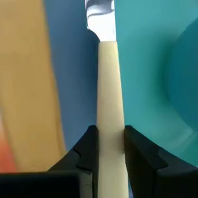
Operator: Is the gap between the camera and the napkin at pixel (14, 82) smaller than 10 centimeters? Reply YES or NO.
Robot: NO
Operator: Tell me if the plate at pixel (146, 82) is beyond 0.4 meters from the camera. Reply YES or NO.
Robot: NO
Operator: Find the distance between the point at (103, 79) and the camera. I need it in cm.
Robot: 10.9 centimeters
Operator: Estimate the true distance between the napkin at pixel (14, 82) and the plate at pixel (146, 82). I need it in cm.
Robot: 13.7 centimeters
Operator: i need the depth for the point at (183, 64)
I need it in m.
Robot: 0.175 meters
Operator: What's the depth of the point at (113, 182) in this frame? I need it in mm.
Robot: 99 millimeters
